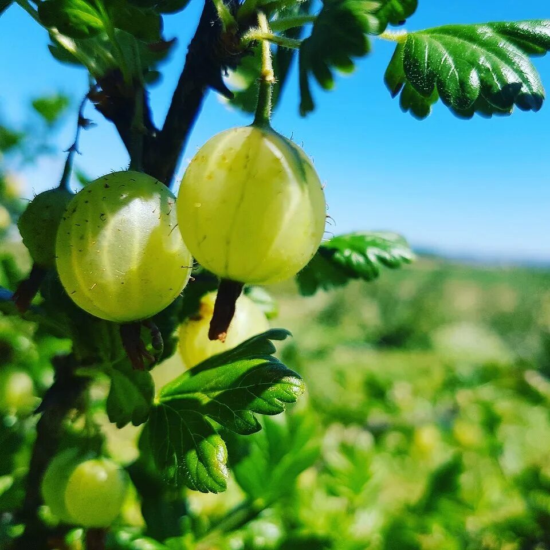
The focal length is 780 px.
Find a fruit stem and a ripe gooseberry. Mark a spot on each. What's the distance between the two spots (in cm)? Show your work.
Fruit stem: pixel (264, 78), depth ≈ 10.1 cm
Ripe gooseberry: pixel (251, 206), depth ≈ 9.5 cm
Difference across the image ≈ 1.7 cm
Depth difference = 10.1 - 9.5 = 0.6 cm
Straight-line distance = √(difference across the image² + depth difference²) = √(1.7² + 0.6²) = 1.8 cm
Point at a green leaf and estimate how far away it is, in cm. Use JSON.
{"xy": [218, 408], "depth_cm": 10.9}
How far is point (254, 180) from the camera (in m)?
0.096
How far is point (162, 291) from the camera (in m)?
0.103
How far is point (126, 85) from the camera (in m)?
0.117
